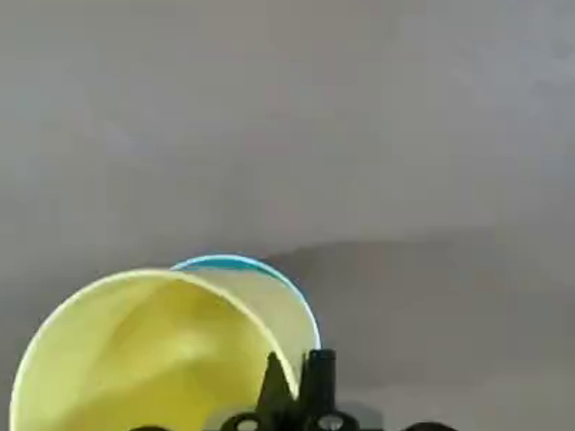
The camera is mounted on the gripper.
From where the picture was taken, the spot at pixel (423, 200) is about 27.5 centimetres away.
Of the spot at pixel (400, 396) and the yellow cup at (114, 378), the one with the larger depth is the spot at pixel (400, 396).
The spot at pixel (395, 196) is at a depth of 27.8 centimetres.
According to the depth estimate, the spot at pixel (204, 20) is 28.7 centimetres from the camera.
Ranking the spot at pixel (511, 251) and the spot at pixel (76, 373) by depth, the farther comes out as the spot at pixel (511, 251).
